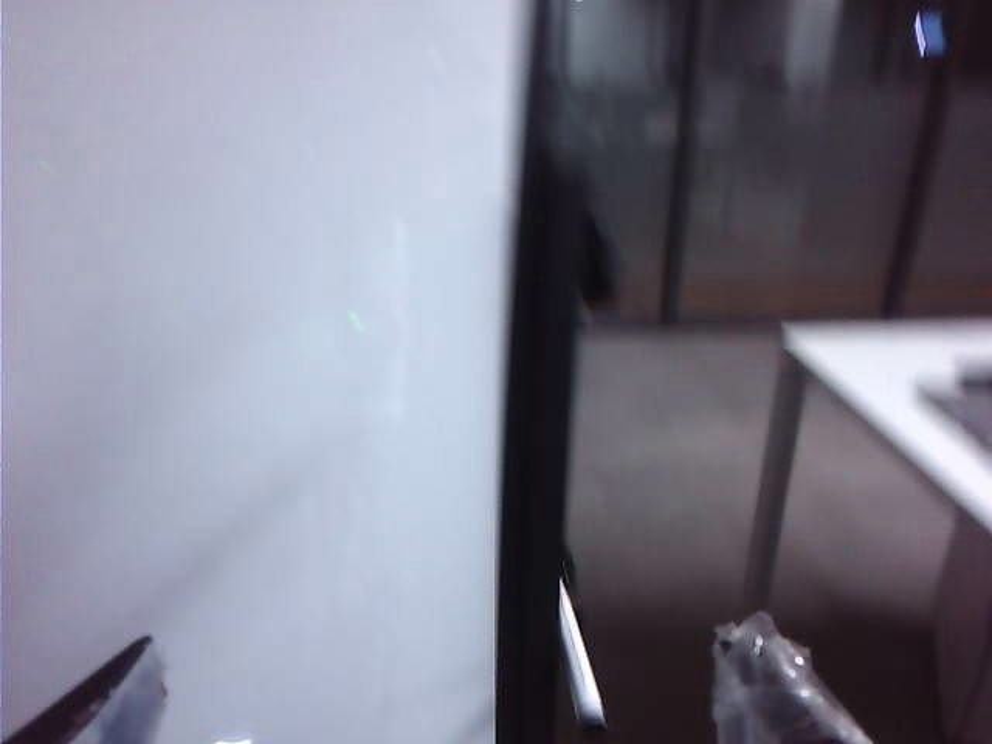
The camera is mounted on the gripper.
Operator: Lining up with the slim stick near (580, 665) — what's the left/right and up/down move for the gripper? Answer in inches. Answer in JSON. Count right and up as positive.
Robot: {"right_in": 2.1, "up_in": -12.5}
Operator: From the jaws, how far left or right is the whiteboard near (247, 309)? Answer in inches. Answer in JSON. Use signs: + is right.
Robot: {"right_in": -4.9}
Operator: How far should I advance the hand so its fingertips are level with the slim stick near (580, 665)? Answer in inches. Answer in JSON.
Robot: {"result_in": 8.9}
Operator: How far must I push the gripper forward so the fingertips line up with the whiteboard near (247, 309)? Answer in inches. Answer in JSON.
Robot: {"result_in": 9.9}
